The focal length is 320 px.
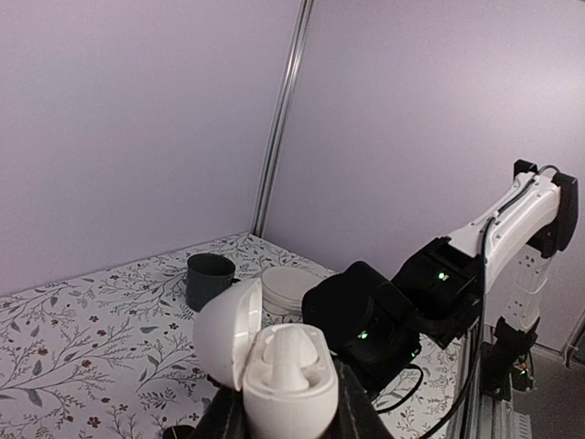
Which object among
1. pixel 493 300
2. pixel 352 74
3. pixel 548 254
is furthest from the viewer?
pixel 352 74

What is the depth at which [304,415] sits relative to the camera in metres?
0.06

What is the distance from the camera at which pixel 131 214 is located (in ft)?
2.08

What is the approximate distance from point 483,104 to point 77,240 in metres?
0.96

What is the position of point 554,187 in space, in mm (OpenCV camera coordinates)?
(315, -37, 297)

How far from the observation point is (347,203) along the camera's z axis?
896 mm

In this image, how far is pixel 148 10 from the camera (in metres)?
0.48

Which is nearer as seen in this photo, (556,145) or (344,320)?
(344,320)

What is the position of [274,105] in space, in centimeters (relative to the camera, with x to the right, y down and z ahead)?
(-5.4, -34.7, 93.2)

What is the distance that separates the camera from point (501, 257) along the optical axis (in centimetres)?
27.6

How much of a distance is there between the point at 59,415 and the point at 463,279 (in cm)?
47.2

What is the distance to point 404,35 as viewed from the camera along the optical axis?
0.73m

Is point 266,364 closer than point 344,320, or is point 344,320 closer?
point 266,364

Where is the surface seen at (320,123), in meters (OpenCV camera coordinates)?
(0.082, -0.277, 0.904)

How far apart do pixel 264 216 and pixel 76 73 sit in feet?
2.37

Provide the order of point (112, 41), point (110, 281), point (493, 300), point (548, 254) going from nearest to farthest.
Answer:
point (548, 254) → point (112, 41) → point (110, 281) → point (493, 300)

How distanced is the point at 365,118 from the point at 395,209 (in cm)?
25.9

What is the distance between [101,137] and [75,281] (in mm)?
288

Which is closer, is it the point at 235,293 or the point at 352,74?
the point at 235,293

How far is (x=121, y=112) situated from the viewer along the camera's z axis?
1.744ft

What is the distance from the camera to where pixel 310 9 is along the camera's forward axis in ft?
2.79

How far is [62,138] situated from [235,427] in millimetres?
575

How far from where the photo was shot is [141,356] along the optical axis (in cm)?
41.9
